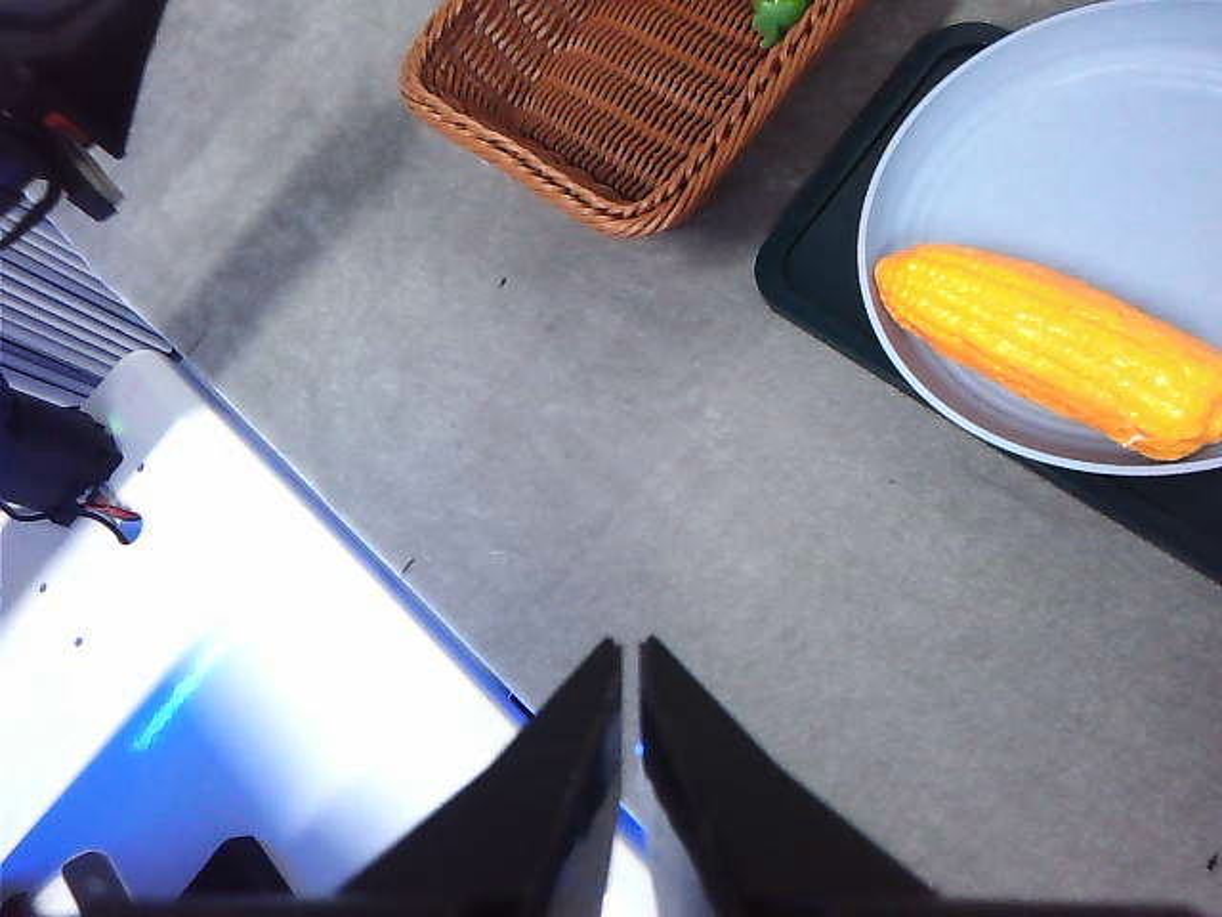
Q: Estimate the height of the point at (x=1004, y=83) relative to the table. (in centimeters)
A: 2.2
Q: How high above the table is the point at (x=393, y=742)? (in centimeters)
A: 0.0
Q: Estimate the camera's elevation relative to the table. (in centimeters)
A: 36.2
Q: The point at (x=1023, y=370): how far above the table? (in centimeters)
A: 3.6
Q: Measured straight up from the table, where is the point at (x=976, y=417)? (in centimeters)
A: 1.9
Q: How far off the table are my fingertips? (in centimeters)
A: 24.3
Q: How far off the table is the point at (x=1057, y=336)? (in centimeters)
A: 4.6
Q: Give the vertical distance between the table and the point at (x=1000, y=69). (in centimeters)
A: 2.8
